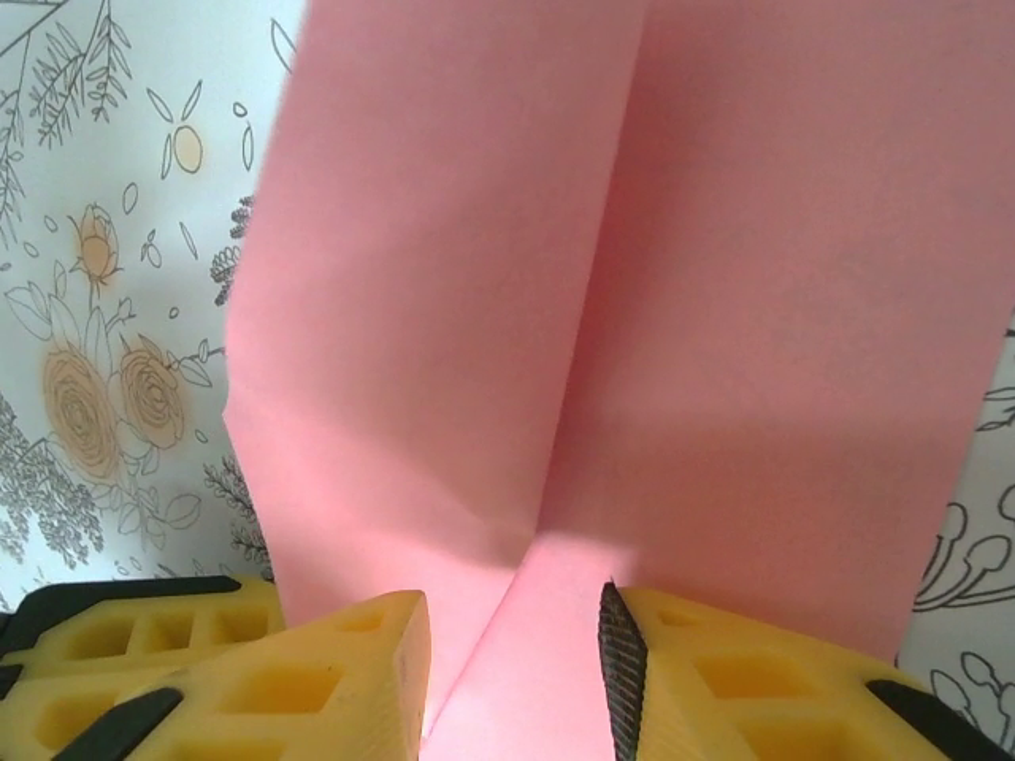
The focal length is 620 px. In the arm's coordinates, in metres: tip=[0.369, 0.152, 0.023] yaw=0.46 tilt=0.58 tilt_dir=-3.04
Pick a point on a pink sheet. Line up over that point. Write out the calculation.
Pink sheet: at (790, 313)
Where the gripper would land: (557, 577)
Gap right in the picture ≈ 0.032 m
Gap up in the picture ≈ 0.047 m
Picture right, in the arm's axes = (cos(yaw), sin(yaw)) = (cos(0.46), sin(0.46)) = (0.896, 0.444)
Picture up, in the arm's axes = (-sin(yaw), cos(yaw)) = (-0.444, 0.896)
Move = gap right * picture right + gap up * picture up = 0.032 * (0.896, 0.444) + 0.047 * (-0.444, 0.896) = (0.008, 0.056) m
Target = tip + move = (0.369, 0.152) + (0.008, 0.056) = (0.377, 0.208) m
Distance to move = sqrt(0.008^2 + 0.056^2) = 0.057 m
Lined up already (within 0.02 m)? 0.057 >= 0.02, so no
